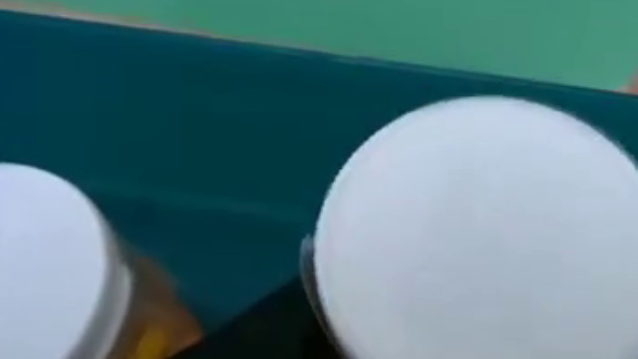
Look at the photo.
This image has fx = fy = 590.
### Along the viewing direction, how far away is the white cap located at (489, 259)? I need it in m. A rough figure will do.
around 0.07 m

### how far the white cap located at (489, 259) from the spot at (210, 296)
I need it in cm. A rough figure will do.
around 11 cm

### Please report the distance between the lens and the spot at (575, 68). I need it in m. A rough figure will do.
around 0.16 m

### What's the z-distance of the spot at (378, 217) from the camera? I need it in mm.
around 70 mm

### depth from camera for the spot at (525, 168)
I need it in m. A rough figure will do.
around 0.07 m

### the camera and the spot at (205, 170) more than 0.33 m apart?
no

